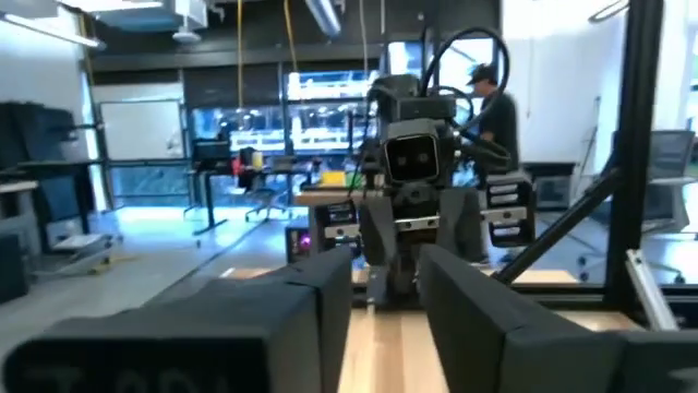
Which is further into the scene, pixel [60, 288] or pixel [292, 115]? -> Pixel [292, 115], it's more distant.
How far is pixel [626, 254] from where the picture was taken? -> Estimated at 1.9 ft.
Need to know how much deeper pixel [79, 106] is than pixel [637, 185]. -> Around 12.5 ft deeper.
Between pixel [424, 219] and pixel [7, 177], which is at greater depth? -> Pixel [7, 177] is further.
